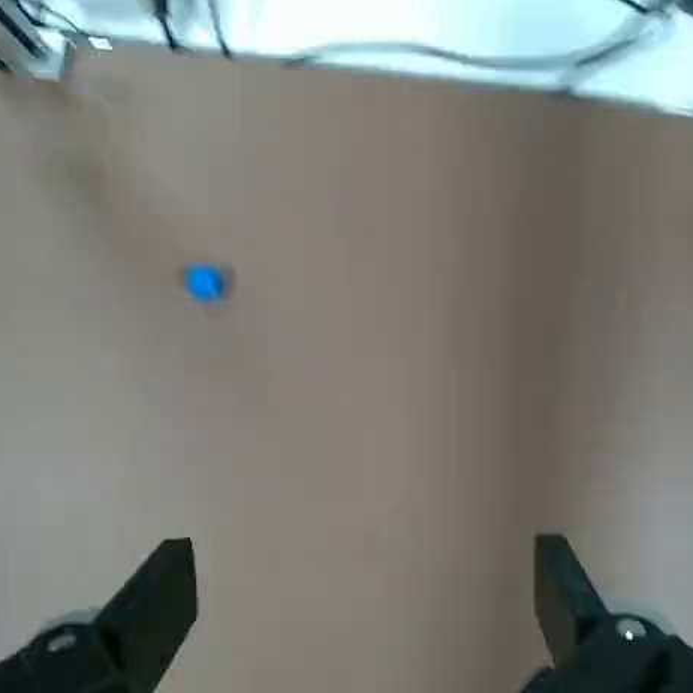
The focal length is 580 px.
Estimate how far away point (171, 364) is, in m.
0.474
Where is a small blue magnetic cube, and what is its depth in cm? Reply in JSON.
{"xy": [205, 280], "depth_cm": 46.8}
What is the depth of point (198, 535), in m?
0.468
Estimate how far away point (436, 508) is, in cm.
49.0
